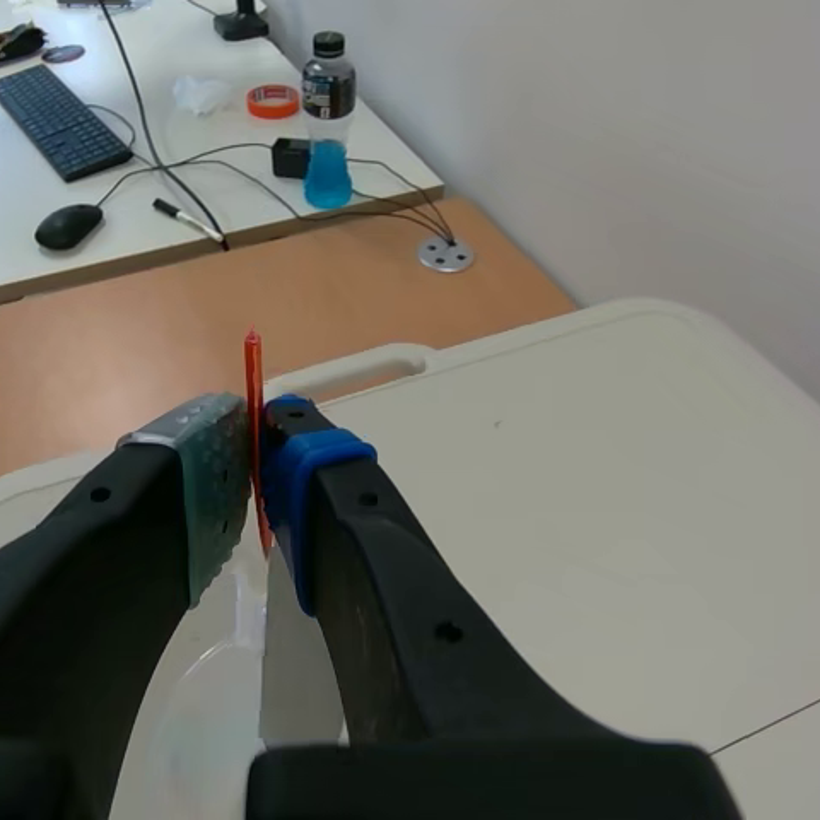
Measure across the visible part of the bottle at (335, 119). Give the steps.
True span: about 5.8 cm
Opposite edges: (308, 119), (352, 119)
Span in pixels = 352 - 308 = 44 px
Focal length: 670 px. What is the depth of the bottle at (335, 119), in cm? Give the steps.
Depth = focal length * true span / span in pixels = 670 * 5.8 / 44 = 88.3 cm
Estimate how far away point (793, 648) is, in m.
0.322
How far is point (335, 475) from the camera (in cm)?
9.8
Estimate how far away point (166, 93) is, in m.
1.191
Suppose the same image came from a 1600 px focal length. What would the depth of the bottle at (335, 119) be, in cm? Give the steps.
Depth = focal length * true span / span in pixels = 1600 * 5.8 / 44 = 210.9 cm
